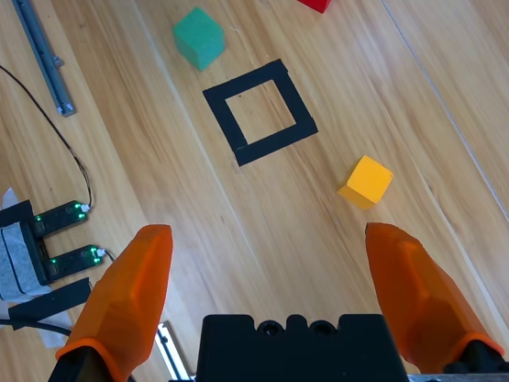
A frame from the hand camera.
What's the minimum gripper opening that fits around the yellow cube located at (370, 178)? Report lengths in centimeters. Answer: around 3.8 cm
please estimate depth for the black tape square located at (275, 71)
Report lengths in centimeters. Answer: around 43.0 cm
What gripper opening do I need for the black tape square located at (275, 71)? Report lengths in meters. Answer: around 0.101 m
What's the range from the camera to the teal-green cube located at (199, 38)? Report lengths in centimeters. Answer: around 38.8 cm
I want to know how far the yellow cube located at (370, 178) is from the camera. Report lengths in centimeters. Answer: around 37.4 cm
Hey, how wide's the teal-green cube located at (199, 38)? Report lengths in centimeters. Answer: around 5.4 cm
